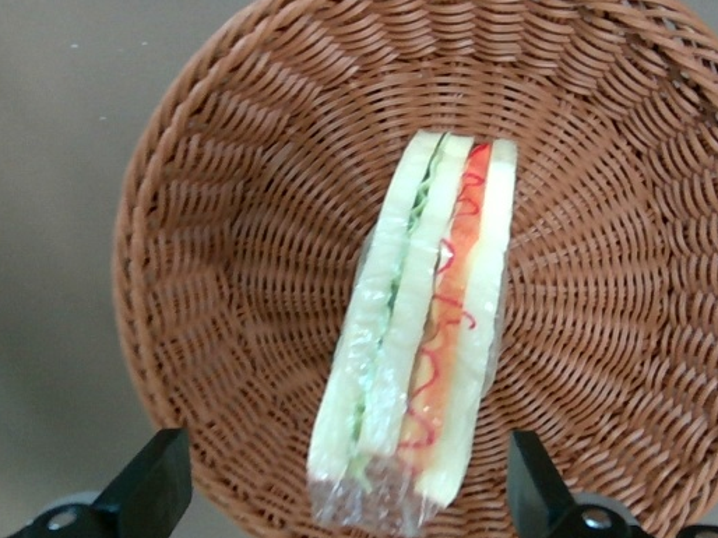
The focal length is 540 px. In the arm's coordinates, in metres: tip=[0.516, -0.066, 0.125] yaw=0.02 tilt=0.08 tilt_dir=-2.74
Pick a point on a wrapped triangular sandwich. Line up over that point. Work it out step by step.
Wrapped triangular sandwich: at (422, 327)
Going straight down, the gripper lands at: (355, 431)
Error right in the picture ~ 0.020 m
Error up in the picture ~ 0.025 m
Picture right, in the arm's axes = (cos(yaw), sin(yaw)) = (cos(0.02), sin(0.02)) = (1.000, 0.020)
Picture up, in the arm's axes = (-sin(yaw), cos(yaw)) = (-0.020, 1.000)
Move = error right * picture right + error up * picture up = 0.020 * (1.000, 0.020) + 0.025 * (-0.020, 1.000) = (0.019, 0.025) m
Goal = tip + move = (0.516, -0.066) + (0.019, 0.025) = (0.535, -0.041) m
Distance to move = sqrt(0.019**2 + 0.025**2) = 0.031 m
Lined up already (within 0.02 m)? 0.031 >= 0.02, so no
